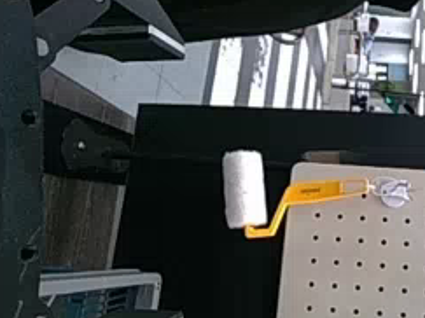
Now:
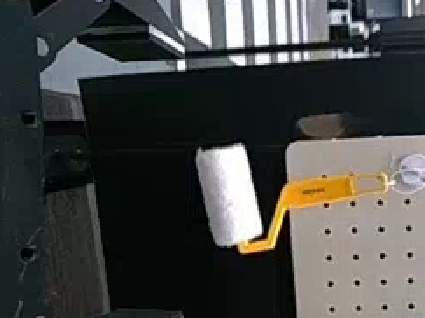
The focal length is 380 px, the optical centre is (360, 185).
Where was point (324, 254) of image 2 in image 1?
[310, 257]
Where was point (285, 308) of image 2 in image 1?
[267, 312]
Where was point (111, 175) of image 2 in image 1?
[142, 179]
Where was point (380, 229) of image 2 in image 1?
[360, 240]
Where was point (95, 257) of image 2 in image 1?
[107, 247]
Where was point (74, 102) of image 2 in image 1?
[130, 119]
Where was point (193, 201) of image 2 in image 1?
[205, 208]
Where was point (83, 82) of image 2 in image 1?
[142, 107]
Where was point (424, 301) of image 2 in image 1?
[391, 309]
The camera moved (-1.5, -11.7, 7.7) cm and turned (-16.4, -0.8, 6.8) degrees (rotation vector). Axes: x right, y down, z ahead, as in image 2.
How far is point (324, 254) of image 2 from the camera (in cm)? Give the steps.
Match in image 1: (310, 257)
Lens distortion: small
Without the rotation = (310, 257) rotated by (16.4, 0.8, -6.8) degrees = (318, 153)
Disparity in y = 153 - 254 = -101 px
Pixels from centre = 153 - 185 = -32 px
Depth = (focal length * move down - pixels from centre * move ahead) / disparity = (380 * (-11.7) - (-32) * 7.7) / (-101) = (-4446 - (-246.4)) / (-101) = -4199.6 / (-101) = 41.6 cm
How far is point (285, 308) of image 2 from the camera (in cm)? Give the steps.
Match in image 1: (267, 312)
Lens distortion: small
Without the rotation = (267, 312) rotated by (16.4, 0.8, -6.8) degrees = (286, 208)
Disparity in y = 208 - 308 = -100 px
Pixels from centre = 208 - 185 = 23 px
Depth = (focal length * move down - pixels from centre * move ahead) / disparity = (380 * (-11.7) - 23 * 7.7) / (-100) = (-4446 - 177.1) / (-100) = -4623.1 / (-100) = 46.2 cm
